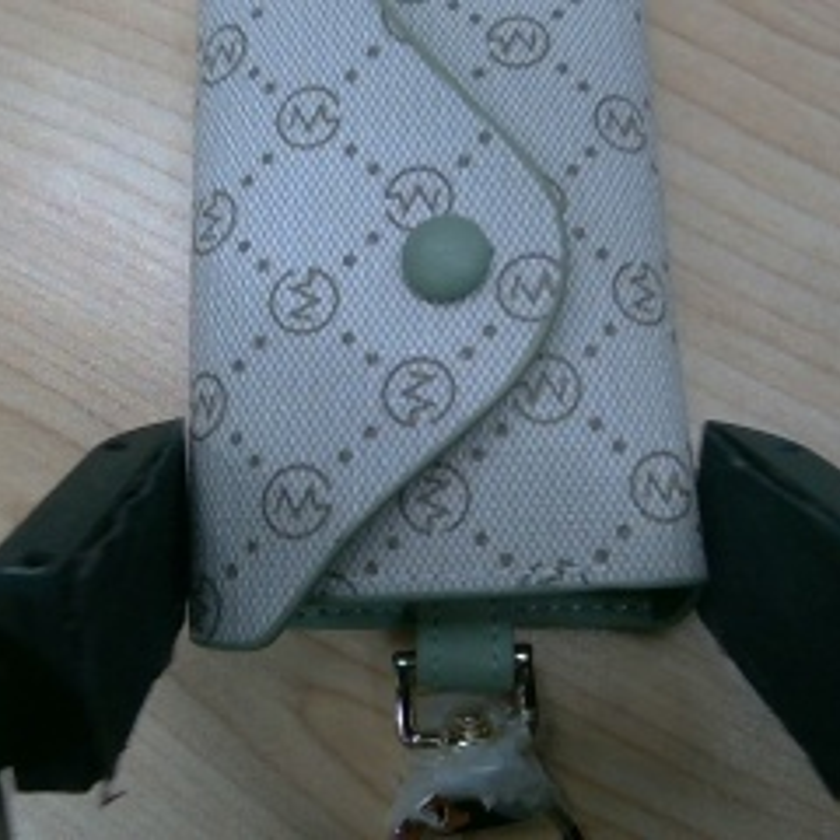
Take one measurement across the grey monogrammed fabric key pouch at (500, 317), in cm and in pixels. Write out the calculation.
True size ≈ 6.0 cm
Edge pixels: (194, 324), (670, 314)
Size in pixels = √((670 − 194)² + (324 − 314)²) = 476 px
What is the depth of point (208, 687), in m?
0.11
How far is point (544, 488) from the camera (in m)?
0.08
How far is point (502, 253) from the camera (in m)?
0.09
